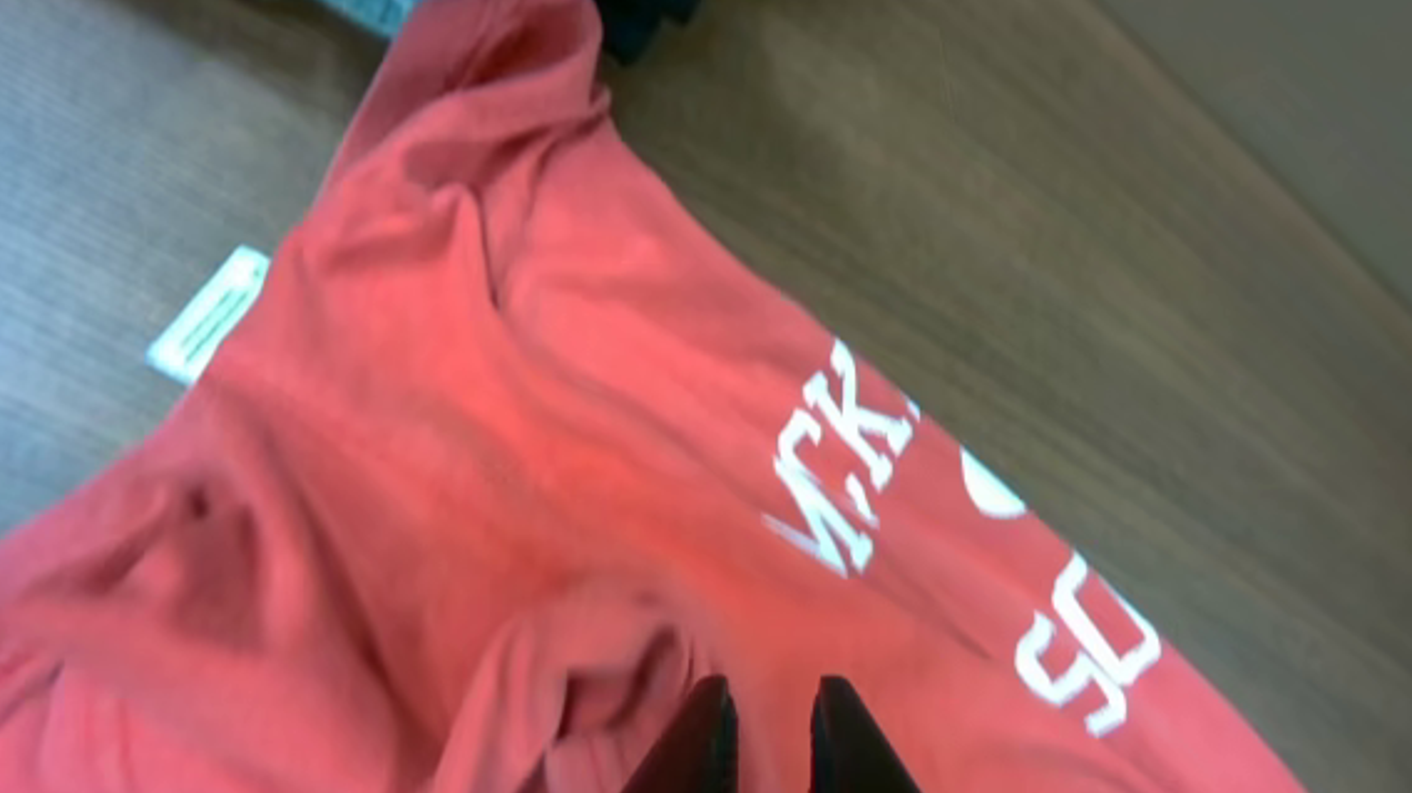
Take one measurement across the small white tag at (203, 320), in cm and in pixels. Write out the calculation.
True span ≈ 3.5 cm
Endpoints: (164, 375), (255, 250)
Apparent span = √((255 − 164)² + (375 − 250)²) = 155 px
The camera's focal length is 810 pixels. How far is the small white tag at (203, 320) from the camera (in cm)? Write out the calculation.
Distance = focal length × true span ÷ apparent span = 810 × 3.5 ÷ 155 = 18.3 cm
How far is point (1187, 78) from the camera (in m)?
0.419
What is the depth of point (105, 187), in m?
0.181
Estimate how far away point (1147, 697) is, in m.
0.294
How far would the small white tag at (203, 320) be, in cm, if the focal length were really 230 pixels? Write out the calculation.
Distance = focal length × true span ÷ apparent span = 230 × 3.5 ÷ 155 = 5.2 cm
